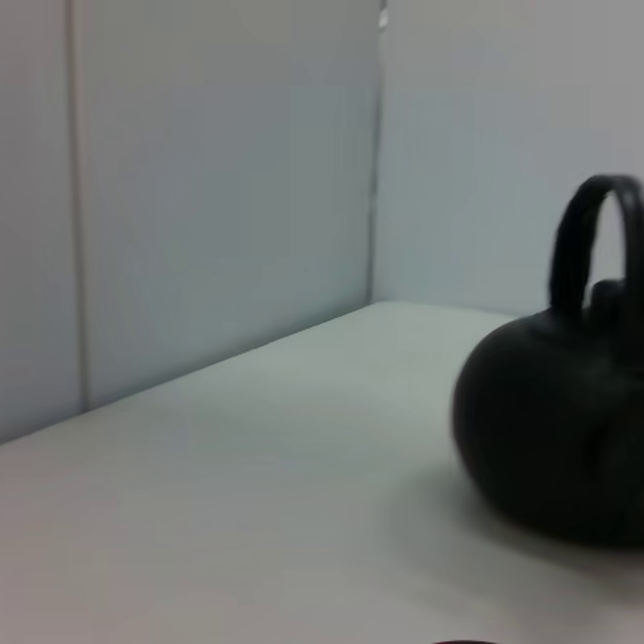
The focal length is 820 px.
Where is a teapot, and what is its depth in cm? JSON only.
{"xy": [592, 435], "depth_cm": 32.2}
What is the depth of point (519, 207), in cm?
76.8
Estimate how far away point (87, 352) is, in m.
0.53
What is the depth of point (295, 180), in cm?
70.5
